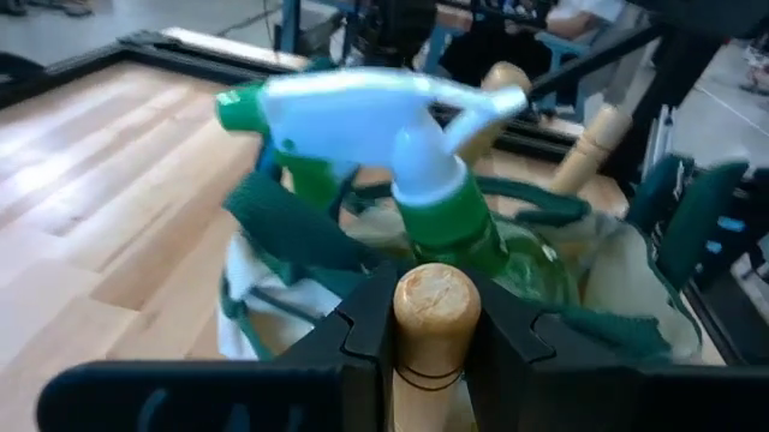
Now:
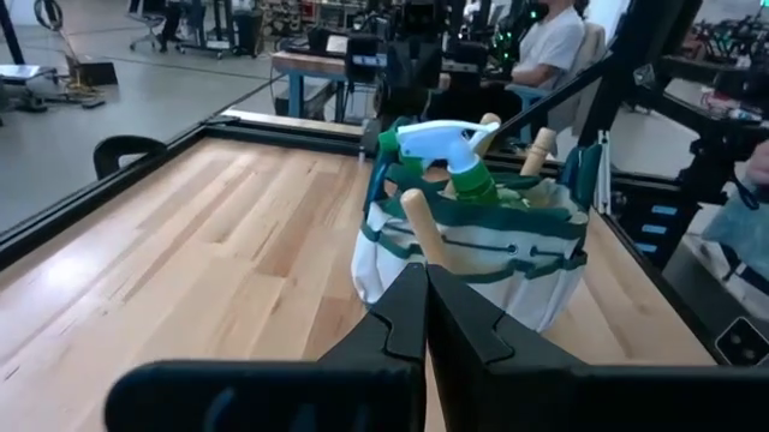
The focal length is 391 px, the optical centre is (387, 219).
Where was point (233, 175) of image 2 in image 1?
[138, 121]
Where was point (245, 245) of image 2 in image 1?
[101, 241]
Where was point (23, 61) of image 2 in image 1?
out of view
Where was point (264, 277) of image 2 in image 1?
[105, 306]
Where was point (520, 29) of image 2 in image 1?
out of view
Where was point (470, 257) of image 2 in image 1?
hidden
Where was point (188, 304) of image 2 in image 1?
out of view
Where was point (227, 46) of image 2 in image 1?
out of view
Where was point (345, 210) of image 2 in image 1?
hidden
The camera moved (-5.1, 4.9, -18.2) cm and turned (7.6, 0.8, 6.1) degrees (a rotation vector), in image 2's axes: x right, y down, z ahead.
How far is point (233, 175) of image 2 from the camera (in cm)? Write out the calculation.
Match in image 1: (138, 121)
Lens distortion: small
Corrected for the turn = (138, 121) rotated by (-7.6, -0.8, -6.1) degrees = (129, 201)
Parallax in x = 129 - 233 = -104 px
Pixels from centre = 129 - 387 = -258 px
Depth = (focal length * move right - pixels from centre * move ahead) / parallax = (391 * (-5.1) - (-258) * (-18.2)) / (-104) = (-1994.1 - 4695.6) / (-104) = -6689.7 / (-104) = 64.3 cm
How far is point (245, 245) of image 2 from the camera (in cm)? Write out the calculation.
Match in image 1: (101, 241)
Lens distortion: small
Corrected for the turn = (101, 241) rotated by (-7.6, -0.8, -6.1) degrees = (93, 326)
Parallax in x = 93 - 245 = -152 px
Pixels from centre = 93 - 387 = -294 px
Depth = (focal length * move right - pixels from centre * move ahead) / parallax = (391 * (-5.1) - (-294) * (-18.2)) / (-152) = (-1994.1 - 5350.8) / (-152) = -7344.9 / (-152) = 48.3 cm
